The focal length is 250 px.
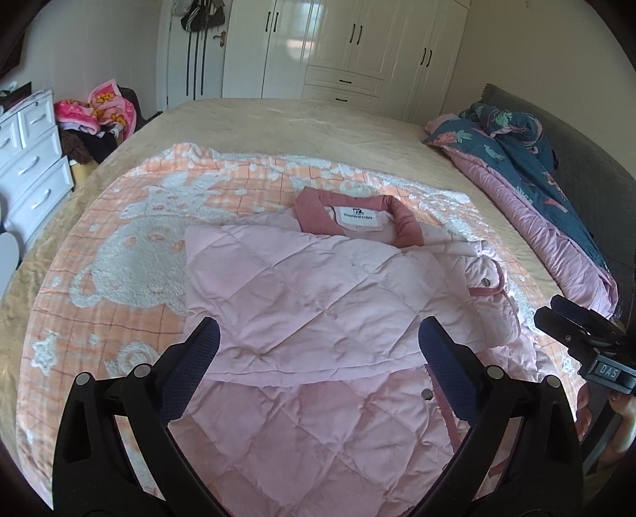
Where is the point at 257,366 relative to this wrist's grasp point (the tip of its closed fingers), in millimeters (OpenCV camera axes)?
(-52, 63, 60)

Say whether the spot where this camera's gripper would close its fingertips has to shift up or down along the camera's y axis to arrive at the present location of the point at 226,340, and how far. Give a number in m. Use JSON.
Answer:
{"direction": "down", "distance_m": 0.045}

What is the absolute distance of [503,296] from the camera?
0.906ft

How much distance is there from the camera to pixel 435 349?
8.8 centimetres

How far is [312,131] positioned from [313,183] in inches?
17.79

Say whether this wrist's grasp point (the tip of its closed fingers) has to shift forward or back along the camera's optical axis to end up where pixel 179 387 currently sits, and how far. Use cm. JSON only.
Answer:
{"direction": "back", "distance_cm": 6.5}

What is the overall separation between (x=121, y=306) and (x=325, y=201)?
1.229ft

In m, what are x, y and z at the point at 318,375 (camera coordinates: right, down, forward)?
(0.001, 0.106, 0.195)

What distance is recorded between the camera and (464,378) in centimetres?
6.3

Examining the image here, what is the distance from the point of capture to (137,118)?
53.11 inches

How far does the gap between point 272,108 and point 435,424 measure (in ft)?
4.295

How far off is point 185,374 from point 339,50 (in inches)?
101.92

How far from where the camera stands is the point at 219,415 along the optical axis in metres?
0.170

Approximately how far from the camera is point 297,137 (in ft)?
2.532

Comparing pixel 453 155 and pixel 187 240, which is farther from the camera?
pixel 453 155

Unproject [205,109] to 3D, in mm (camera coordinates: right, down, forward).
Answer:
(-544, -696, 945)

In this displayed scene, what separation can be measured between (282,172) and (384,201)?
23.1 cm

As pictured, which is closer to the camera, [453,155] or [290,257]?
[290,257]

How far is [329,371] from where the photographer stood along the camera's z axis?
0.195m

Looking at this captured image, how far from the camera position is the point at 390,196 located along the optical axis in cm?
47.4

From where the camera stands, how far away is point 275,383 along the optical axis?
0.631ft

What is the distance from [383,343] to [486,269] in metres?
0.220

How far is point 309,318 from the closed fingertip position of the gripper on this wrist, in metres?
0.096

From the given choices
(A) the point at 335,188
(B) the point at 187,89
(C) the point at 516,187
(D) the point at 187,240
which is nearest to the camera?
(D) the point at 187,240

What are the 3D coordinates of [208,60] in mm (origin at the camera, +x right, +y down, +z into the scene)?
(-1230, -2171, 1917)

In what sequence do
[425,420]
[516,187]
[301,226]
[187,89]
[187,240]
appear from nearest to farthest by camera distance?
[425,420] < [187,240] < [301,226] < [516,187] < [187,89]

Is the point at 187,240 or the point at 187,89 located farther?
the point at 187,89
